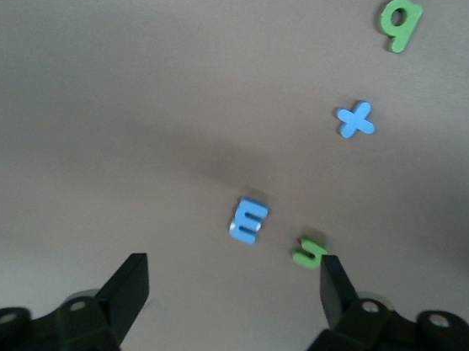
Is the small green letter near <409, 10> on the gripper's right or left side? Answer: Right
Quick check: fingertips to the small green letter near <409, 10>, along the approach axis, how far? Answer: 6.6 cm
Compute the up-down displacement of the small green letter near <409, 10> from the gripper's pointing axis in the tool frame. Answer: Up 15.2 cm
